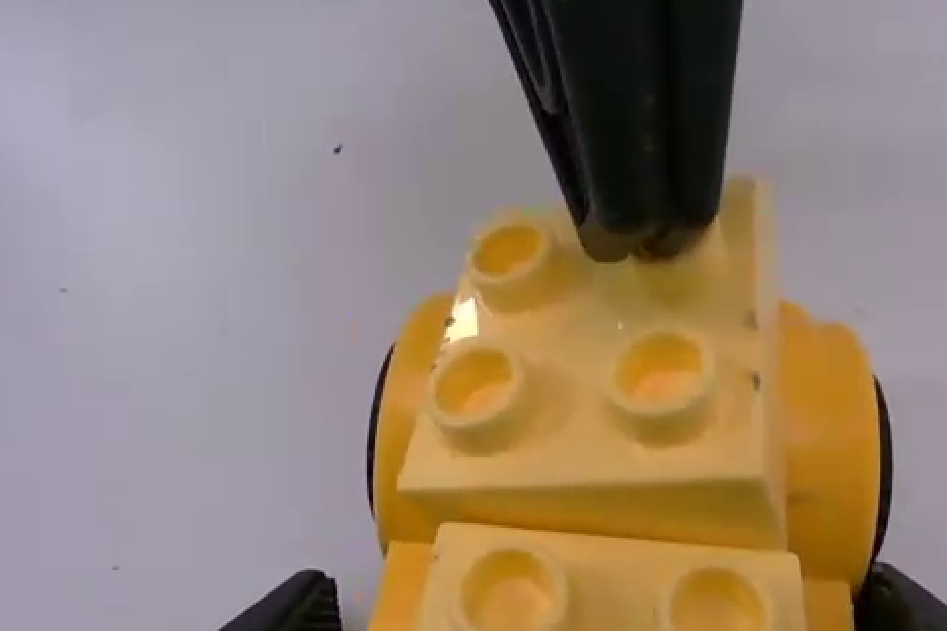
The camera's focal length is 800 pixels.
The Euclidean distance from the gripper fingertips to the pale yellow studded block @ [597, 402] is 0.034 m.
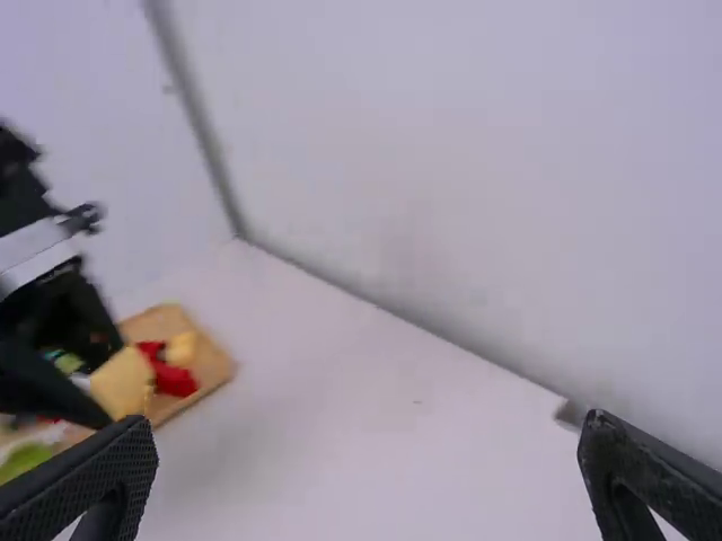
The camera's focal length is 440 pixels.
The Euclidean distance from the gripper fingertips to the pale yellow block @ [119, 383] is 0.219 m.
